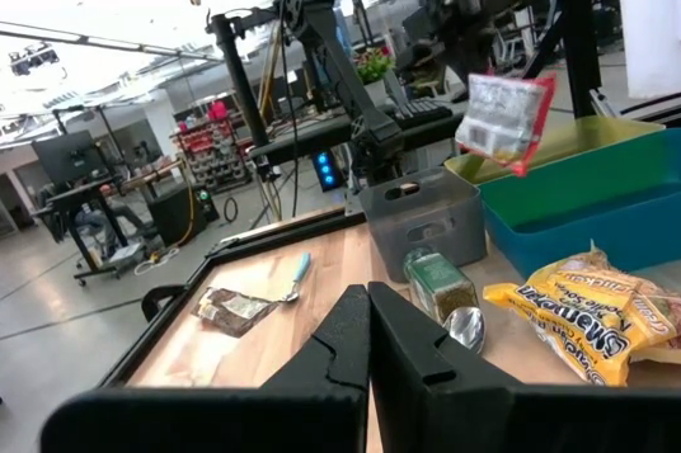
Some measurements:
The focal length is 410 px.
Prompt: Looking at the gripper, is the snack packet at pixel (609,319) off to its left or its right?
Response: Relative to the gripper, the snack packet at pixel (609,319) is on the right.

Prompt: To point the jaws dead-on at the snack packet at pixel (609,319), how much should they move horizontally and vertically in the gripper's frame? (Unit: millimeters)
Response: To center the snack packet at pixel (609,319) on the tool axis, the gripper moves 175 millimeters right and 92 millimeters down.

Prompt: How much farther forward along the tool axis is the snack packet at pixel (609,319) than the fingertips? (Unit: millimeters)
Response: Moving straight along its axis, the tool tip reaches the level of the snack packet at pixel (609,319) after 135 millimeters.

